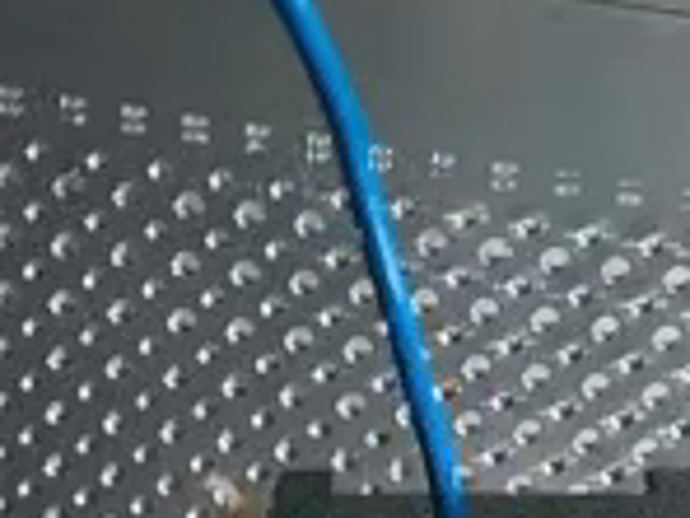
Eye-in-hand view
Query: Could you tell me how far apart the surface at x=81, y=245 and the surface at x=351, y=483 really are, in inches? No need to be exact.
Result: 5 in
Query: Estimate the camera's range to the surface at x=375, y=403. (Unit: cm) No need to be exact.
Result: 47 cm
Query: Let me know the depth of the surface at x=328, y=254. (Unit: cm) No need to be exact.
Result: 46 cm
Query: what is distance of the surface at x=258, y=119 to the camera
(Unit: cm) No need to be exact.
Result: 45 cm
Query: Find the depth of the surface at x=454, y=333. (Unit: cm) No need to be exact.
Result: 46 cm
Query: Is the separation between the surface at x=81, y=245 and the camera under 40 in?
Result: yes
